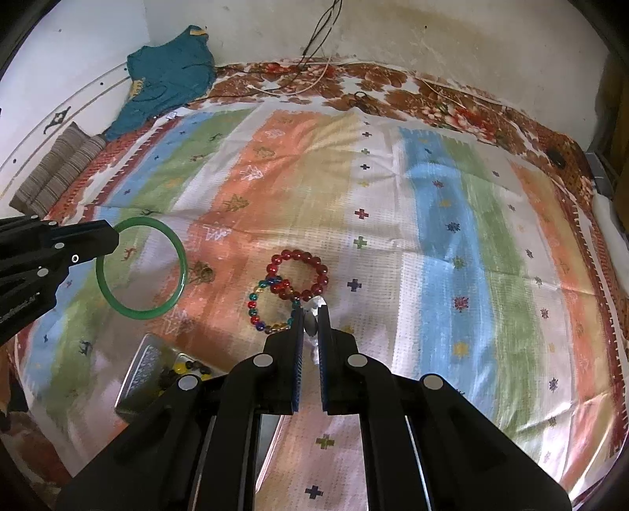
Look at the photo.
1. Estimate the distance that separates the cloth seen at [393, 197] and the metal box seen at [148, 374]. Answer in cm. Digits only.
39.5
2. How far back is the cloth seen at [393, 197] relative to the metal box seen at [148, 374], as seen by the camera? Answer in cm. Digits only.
18.2
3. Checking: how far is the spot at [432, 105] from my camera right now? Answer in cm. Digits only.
57.2
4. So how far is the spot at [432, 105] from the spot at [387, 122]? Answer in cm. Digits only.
23.1
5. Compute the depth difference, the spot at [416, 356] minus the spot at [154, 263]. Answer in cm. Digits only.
-5.4
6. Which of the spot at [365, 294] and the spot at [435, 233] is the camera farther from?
spot at [435, 233]
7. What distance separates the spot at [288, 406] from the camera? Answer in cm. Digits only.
6.5
